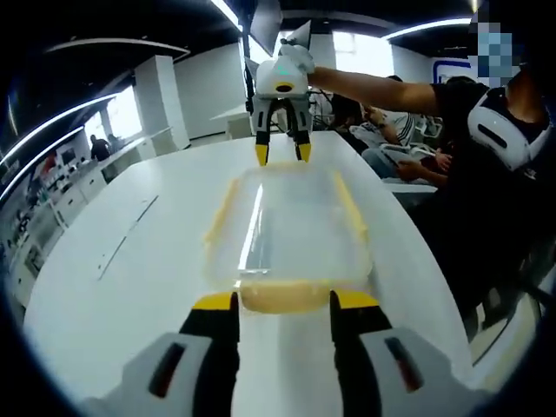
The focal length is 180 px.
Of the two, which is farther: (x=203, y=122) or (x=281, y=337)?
(x=203, y=122)

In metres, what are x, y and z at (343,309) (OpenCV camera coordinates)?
(0.031, 0.052, 0.078)

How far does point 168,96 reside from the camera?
3.022 meters

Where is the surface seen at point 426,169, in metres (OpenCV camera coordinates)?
(0.619, -0.159, 0.594)

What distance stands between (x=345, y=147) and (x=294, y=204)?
1.181ft

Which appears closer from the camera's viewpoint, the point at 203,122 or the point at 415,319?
the point at 415,319

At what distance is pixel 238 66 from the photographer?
11.736 feet

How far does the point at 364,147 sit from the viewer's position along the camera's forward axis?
3.999 feet

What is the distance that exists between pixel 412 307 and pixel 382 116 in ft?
4.424

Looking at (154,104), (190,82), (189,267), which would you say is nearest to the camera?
(189,267)

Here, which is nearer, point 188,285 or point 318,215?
point 188,285

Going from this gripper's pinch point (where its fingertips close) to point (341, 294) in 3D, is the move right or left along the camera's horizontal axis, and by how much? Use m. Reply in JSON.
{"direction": "right", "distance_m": 0.038}

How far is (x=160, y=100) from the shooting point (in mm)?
2862

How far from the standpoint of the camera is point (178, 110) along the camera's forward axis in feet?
11.494

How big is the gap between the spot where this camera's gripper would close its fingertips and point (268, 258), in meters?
0.105

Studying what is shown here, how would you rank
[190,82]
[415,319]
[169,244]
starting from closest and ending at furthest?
[415,319] → [169,244] → [190,82]

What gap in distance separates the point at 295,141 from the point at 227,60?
503.7cm

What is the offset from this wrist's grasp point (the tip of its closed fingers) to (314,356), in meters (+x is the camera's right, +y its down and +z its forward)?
(0.033, 0.091, 0.003)

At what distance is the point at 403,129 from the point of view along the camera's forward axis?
3.432ft

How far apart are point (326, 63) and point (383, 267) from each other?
16.915 feet

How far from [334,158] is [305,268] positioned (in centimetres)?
36.2

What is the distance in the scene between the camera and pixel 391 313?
147mm

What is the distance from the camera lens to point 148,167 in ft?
2.281

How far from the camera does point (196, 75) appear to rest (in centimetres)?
354.8

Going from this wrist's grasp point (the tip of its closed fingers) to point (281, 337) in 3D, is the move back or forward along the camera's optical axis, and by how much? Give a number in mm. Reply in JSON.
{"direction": "forward", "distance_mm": 24}

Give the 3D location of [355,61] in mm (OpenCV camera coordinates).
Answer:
(1951, -3840, 3388)

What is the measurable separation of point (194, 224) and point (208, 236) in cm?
6.1
